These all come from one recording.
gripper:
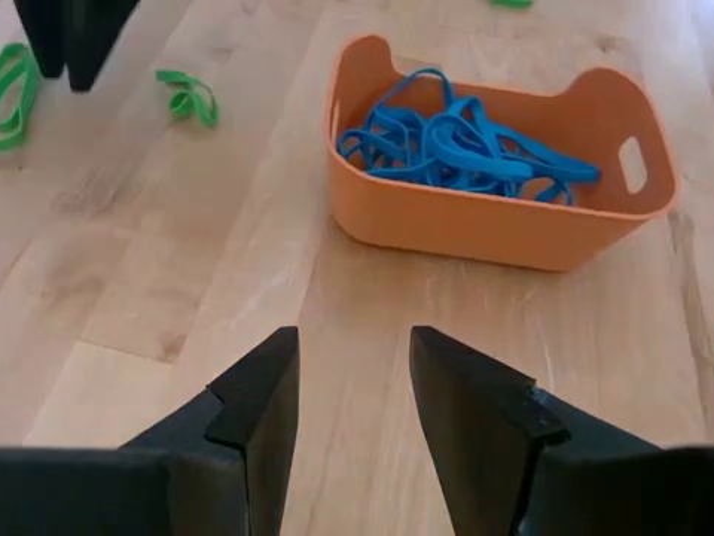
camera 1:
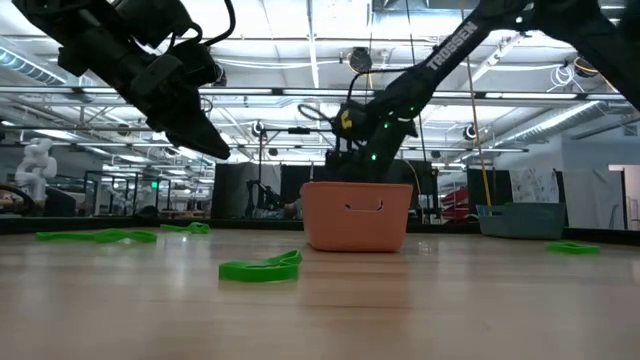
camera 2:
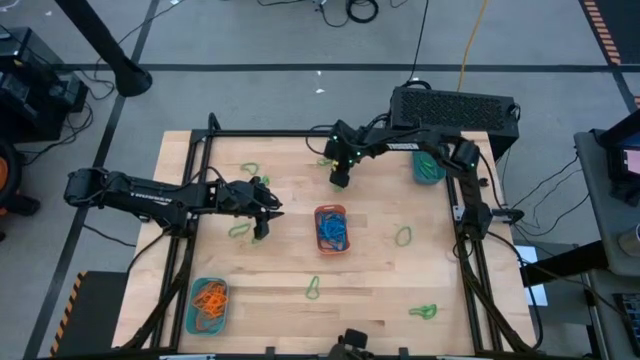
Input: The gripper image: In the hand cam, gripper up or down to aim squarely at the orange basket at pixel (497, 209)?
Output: up
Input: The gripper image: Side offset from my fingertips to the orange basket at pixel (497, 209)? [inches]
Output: right 2.6
